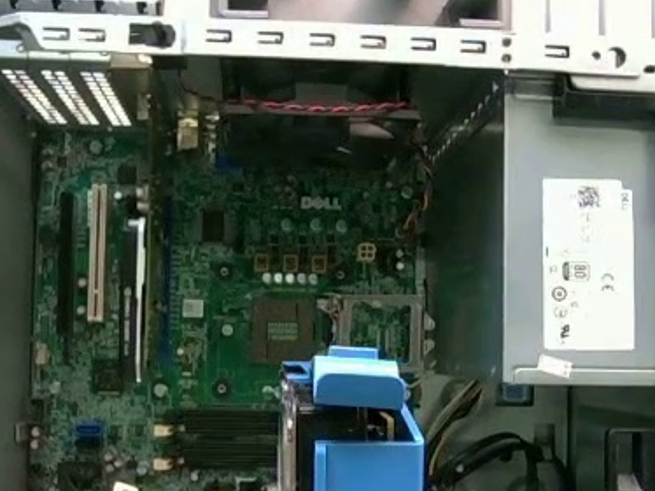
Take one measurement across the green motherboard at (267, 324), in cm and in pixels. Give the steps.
Real size ≈ 24.3 cm
Endpoints: (36, 317), (422, 329)
Size in pixels = √((422 − 36)² + (329 − 317)²) = 386 px
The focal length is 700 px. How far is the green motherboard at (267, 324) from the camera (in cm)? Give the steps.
Distance from the camera = focal length × real size ÷ size in pixels = 700 × 24.3 ÷ 386 = 44.1 cm
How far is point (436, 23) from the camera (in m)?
0.47
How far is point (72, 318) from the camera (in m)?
0.44
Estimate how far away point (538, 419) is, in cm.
46.4
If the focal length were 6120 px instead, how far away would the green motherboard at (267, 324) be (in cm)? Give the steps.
Distance from the camera = focal length × real size ÷ size in pixels = 6120 × 24.3 ÷ 386 = 385.3 cm
